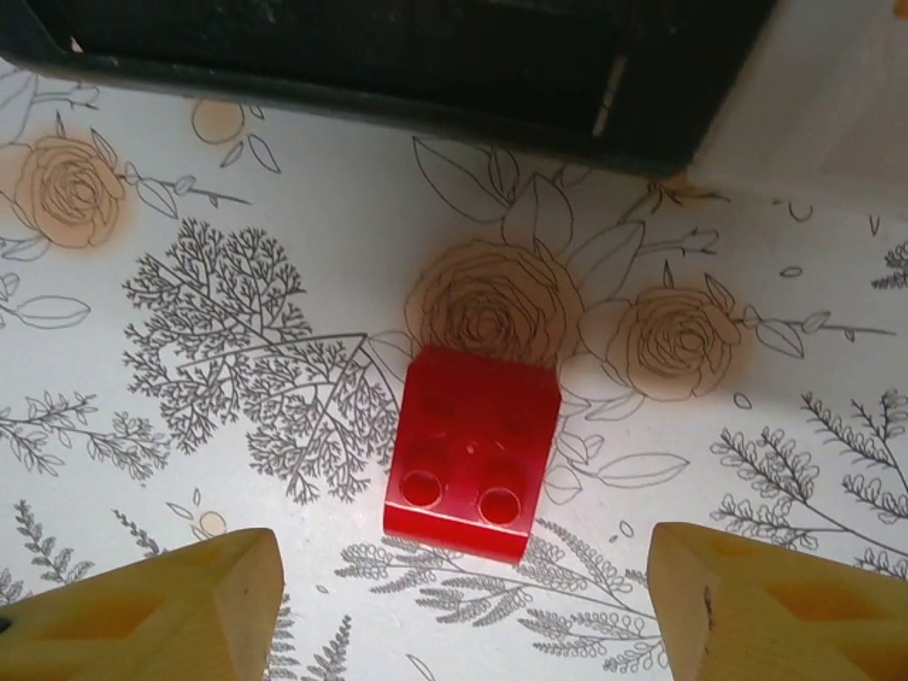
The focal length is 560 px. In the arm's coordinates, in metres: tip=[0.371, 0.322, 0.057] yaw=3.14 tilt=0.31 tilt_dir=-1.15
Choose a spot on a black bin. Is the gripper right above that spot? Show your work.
Black bin: pixel (355, 57)
Where the gripper would land: (477, 498)
Gap right in the picture ≈ -0.015 m
Gap up in the picture ≈ 0.080 m
Picture right, in the arm's axes = (cos(yaw), sin(yaw)) = (cos(3.14), sin(3.14)) = (-1.000, 0.002)
Picture up, in the arm's axes = (-sin(yaw), cos(yaw)) = (-0.002, -1.000)
Move = gap right × picture right + gap up × picture up = -0.015 × (-1.000, 0.002) + 0.080 × (-0.002, -1.000) = (0.015, -0.080) m
New position = tip + move = (0.371, 0.322) + (0.015, -0.080) = (0.386, 0.242) m
Length of the move = √(0.015² + (-0.080)²) = 0.081 m
Lined up (within 0.02 m)? 0.081 ≥ 0.02, so no
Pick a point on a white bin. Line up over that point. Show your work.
White bin: pixel (837, 100)
Where the gripper would land: (477, 498)
Gap right in the picture ≈ 0.051 m
Gap up in the picture ≈ 0.069 m
Picture right, in the arm's axes = (cos(yaw), sin(yaw)) = (cos(3.14), sin(3.14)) = (-1.000, 0.002)
Picture up, in the arm's axes = (-sin(yaw), cos(yaw)) = (-0.002, -1.000)
Move = gap right × picture right + gap up × picture up = 0.051 × (-1.000, 0.002) + 0.069 × (-0.002, -1.000) = (-0.051, -0.069) m
New position = tip + move = (0.371, 0.322) + (-0.051, -0.069) = (0.320, 0.253) m
Length of the move = √((-0.051)² + (-0.069)²) = 0.086 m
Lined up before moving (within 0.02 m)? 0.086 ≥ 0.02, so no
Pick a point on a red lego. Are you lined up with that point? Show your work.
Red lego: pixel (473, 453)
Where the gripper would land: (477, 498)
Gap right in the picture ≈ -0.001 m
Gap up in the picture ≈ 0.010 m
Picture right, in the arm's axes = (cos(yaw), sin(yaw)) = (cos(3.14), sin(3.14)) = (-1.000, 0.002)
Picture up, in the arm's axes = (-sin(yaw), cos(yaw)) = (-0.002, -1.000)
Move = gap right × picture right + gap up × picture up = -0.001 × (-1.000, 0.002) + 0.010 × (-0.002, -1.000) = (0.001, -0.010) m
New position = tip + move = (0.371, 0.322) + (0.001, -0.010) = (0.372, 0.312) m
Length of the move = √(0.001² + (-0.010)²) = 0.010 m
Lined up (within 0.02 m)? 0.010 < 0.02, so yes
